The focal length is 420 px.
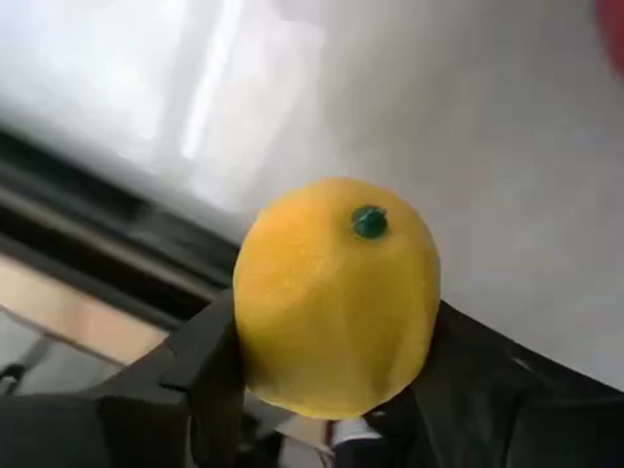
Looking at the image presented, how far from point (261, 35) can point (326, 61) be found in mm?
23

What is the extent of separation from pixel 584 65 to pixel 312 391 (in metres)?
0.12

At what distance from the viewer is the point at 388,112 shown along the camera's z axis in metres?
0.15

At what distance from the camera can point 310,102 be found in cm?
15.0

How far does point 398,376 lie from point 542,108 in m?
0.10

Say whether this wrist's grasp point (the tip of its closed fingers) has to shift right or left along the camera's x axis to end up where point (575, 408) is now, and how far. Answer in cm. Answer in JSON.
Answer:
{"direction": "right", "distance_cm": 2.7}

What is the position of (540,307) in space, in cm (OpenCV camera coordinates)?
(10.1, 3.3, 19.1)

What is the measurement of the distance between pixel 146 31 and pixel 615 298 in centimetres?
21.0

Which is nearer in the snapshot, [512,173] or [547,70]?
[547,70]

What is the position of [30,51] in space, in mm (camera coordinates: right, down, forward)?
(-110, -71, 157)

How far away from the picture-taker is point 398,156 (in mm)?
157

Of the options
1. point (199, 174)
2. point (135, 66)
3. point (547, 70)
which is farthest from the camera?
point (199, 174)

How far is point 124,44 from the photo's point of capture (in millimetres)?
148

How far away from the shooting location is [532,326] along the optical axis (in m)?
0.20

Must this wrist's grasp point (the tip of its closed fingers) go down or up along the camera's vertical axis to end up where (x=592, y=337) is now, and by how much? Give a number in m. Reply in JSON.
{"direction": "down", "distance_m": 0.027}

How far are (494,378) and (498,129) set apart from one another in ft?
0.34

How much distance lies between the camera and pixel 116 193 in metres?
0.19

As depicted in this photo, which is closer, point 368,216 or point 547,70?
point 368,216

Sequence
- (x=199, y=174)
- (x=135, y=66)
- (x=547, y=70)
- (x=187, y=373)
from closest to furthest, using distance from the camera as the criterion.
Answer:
(x=187, y=373) → (x=547, y=70) → (x=135, y=66) → (x=199, y=174)

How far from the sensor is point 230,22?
0.14 m

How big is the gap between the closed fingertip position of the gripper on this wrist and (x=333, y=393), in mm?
33

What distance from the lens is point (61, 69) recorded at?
159 mm

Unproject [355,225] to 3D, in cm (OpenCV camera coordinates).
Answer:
(0.7, -0.1, 7.5)

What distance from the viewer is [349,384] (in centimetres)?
7.7

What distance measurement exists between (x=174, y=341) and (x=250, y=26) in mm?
107

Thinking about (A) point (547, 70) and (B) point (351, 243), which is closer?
(B) point (351, 243)

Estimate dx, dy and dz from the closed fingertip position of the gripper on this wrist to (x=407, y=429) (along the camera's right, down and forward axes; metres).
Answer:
(0.038, 0.066, 0.076)
